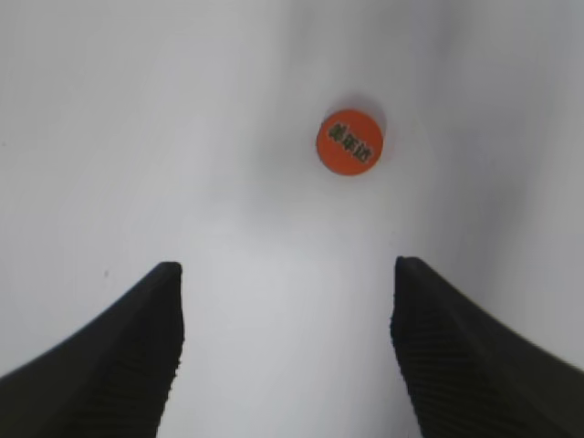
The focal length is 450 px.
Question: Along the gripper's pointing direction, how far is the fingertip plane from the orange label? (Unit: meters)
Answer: Approximately 0.072 m

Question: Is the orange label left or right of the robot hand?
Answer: Right

